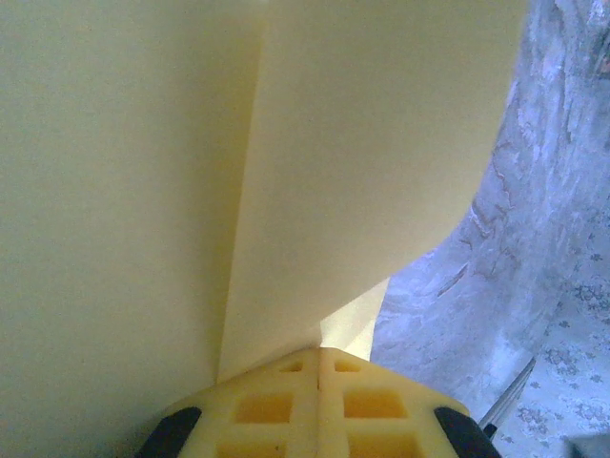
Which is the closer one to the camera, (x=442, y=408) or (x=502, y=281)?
(x=442, y=408)

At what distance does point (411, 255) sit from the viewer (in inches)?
4.31

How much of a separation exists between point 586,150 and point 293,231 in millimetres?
277

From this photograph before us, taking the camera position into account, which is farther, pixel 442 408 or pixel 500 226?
pixel 500 226

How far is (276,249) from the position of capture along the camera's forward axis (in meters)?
0.069

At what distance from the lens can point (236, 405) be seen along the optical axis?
6.6 cm

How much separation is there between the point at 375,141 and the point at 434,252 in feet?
0.202

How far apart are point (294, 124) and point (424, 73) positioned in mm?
38

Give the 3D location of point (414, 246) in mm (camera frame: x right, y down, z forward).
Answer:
(30, 5, 109)

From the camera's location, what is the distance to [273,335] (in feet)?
0.254

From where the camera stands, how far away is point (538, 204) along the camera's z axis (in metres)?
0.212

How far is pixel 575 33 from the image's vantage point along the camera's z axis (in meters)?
0.148

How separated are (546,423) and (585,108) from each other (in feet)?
1.989

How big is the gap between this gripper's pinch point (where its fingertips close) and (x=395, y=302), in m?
0.037

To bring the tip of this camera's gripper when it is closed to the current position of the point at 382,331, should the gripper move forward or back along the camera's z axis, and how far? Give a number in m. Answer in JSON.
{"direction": "forward", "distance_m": 0.026}

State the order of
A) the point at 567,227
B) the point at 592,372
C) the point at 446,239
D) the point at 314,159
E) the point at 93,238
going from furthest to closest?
the point at 592,372 → the point at 567,227 → the point at 446,239 → the point at 314,159 → the point at 93,238

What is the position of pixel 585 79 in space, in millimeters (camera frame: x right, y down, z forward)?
(138, -75, 185)

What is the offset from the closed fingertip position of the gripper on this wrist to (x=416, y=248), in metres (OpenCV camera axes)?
(0.030, -0.029, 0.018)

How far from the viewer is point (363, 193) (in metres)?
0.081

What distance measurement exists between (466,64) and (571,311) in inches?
25.18

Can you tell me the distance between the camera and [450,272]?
0.145m

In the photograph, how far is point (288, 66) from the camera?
0.186 feet

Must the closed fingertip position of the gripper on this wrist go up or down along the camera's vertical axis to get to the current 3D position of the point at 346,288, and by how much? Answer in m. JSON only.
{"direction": "up", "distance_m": 0.021}

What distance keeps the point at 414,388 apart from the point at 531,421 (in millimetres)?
722

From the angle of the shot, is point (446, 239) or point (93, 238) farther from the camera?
point (446, 239)

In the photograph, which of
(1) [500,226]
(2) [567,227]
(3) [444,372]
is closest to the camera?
(1) [500,226]

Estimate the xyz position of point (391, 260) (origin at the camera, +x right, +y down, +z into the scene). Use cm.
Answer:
(2.2, 0.8, 10.1)
